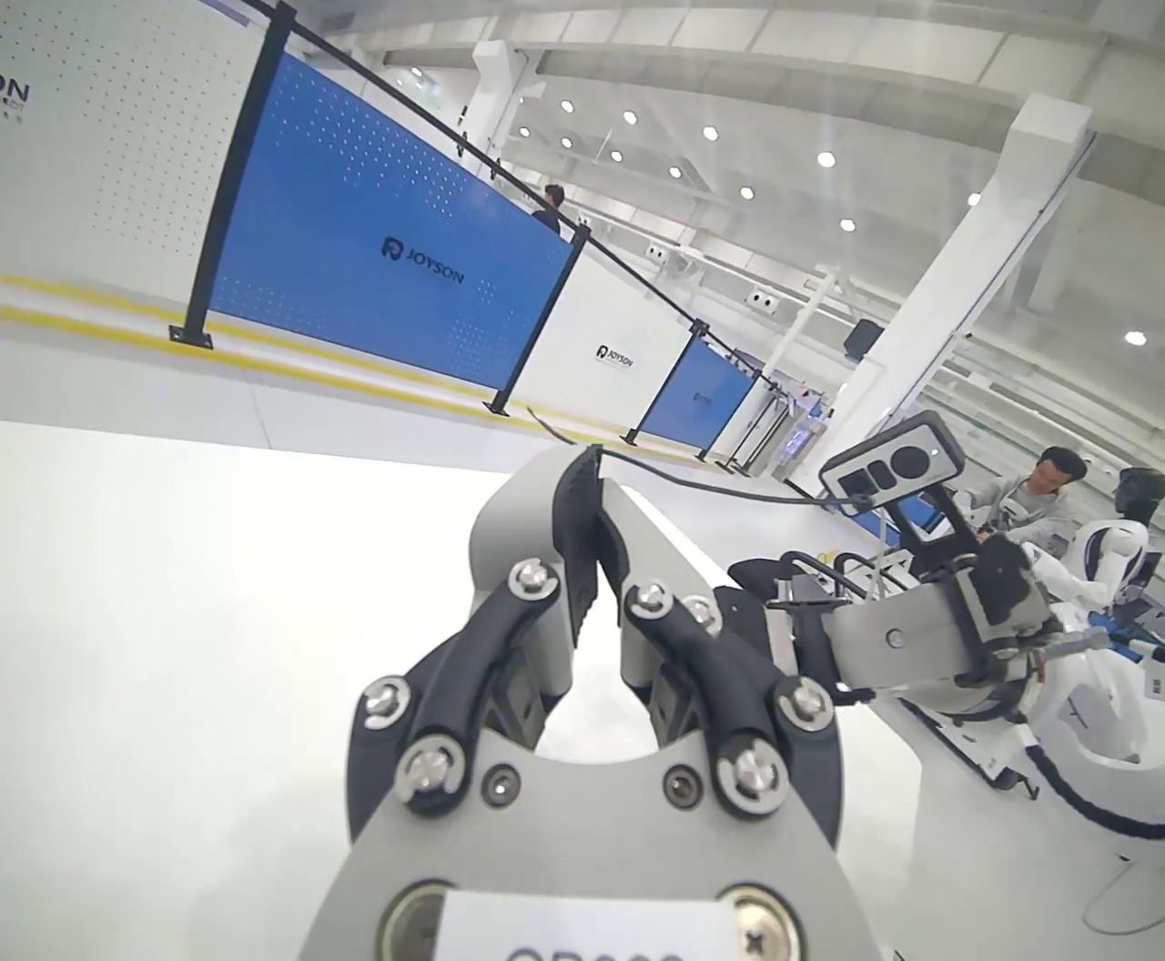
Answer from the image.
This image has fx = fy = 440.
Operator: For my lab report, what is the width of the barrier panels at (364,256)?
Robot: It measures about 95 cm.
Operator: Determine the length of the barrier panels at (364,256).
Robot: 145 cm.
